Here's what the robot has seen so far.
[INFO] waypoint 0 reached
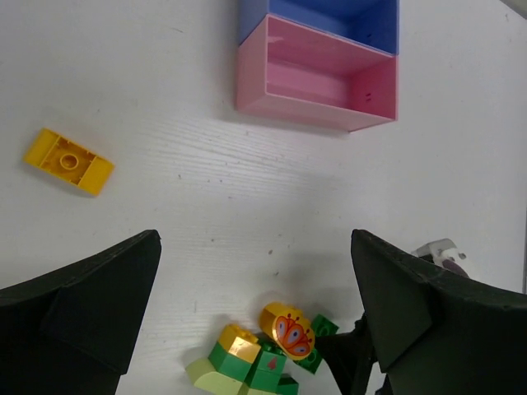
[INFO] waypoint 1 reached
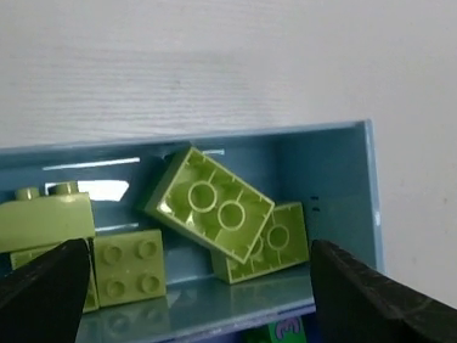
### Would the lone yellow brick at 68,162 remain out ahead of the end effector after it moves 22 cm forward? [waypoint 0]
no

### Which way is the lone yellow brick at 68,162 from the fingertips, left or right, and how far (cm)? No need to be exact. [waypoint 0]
left by 16

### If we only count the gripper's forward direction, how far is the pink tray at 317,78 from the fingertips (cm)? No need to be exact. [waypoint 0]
29

